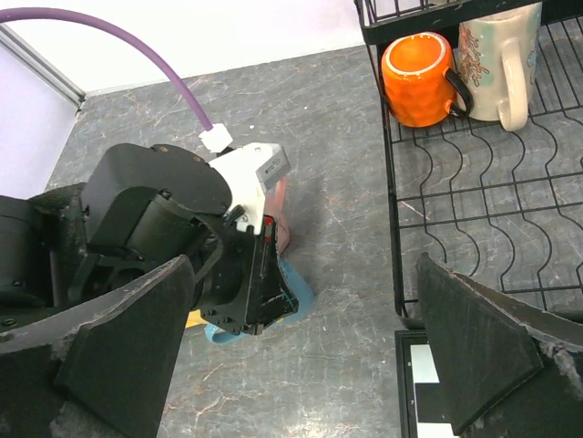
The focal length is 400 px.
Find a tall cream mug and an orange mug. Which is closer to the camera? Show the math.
Tall cream mug: at (498, 36), depth ≈ 39.3 cm
Orange mug: at (424, 84), depth ≈ 46.3 cm
Compare the depths: 39.3 < 46.3
Closer to the camera: tall cream mug
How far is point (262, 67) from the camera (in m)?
0.731
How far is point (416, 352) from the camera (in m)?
0.396
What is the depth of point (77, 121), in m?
0.866
